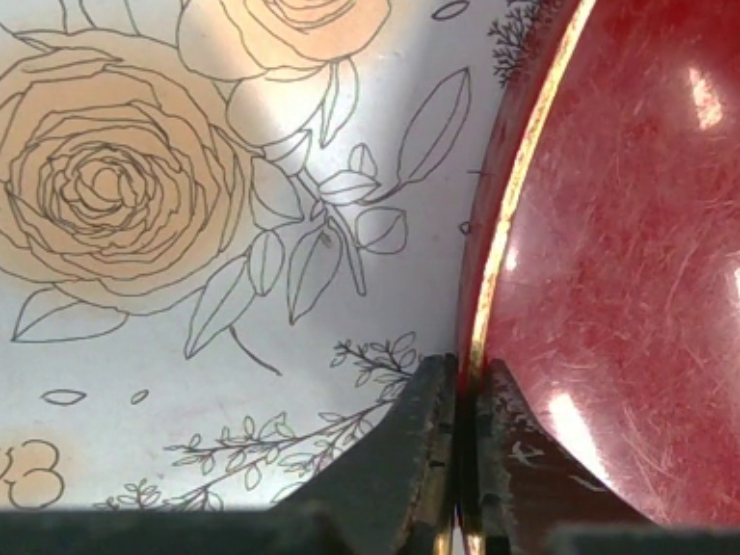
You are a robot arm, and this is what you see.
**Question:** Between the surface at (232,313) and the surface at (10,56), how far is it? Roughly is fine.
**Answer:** 49 mm

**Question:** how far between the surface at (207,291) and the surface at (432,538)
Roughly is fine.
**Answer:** 72 mm

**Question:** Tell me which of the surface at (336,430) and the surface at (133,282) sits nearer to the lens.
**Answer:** The surface at (133,282)

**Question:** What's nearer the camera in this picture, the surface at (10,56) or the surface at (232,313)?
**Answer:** The surface at (10,56)

